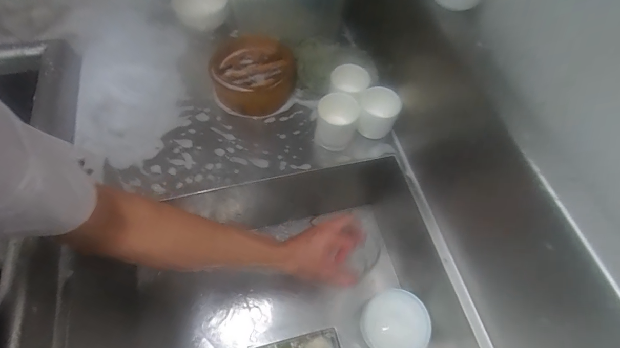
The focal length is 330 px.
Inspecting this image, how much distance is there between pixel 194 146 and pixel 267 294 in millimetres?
306

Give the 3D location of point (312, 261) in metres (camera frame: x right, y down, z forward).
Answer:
(0.003, 0.128, 0.489)

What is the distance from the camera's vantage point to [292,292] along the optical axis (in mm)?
634

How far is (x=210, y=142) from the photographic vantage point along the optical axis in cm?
57.3

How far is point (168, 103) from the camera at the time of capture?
622mm

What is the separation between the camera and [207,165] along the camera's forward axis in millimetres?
552

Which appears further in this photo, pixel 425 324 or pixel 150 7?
pixel 150 7

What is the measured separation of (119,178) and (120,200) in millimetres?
157

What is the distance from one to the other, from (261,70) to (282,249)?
33.3 cm

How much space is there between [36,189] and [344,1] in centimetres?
58.4

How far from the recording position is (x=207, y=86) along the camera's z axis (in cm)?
65.2

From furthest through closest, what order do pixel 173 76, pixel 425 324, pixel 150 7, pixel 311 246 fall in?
pixel 150 7 → pixel 173 76 → pixel 425 324 → pixel 311 246

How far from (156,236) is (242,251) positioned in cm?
10.9

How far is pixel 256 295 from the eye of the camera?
2.092 ft

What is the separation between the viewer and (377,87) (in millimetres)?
565

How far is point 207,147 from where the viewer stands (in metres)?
0.57

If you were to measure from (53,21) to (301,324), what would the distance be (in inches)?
32.73

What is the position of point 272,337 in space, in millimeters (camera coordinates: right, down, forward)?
(-68, 297, 609)

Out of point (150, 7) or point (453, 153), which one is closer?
point (453, 153)

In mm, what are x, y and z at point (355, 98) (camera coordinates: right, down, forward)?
(76, -125, 555)

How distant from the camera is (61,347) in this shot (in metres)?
0.42

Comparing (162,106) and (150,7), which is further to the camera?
(150,7)

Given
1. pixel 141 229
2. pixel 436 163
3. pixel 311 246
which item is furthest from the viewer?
pixel 436 163
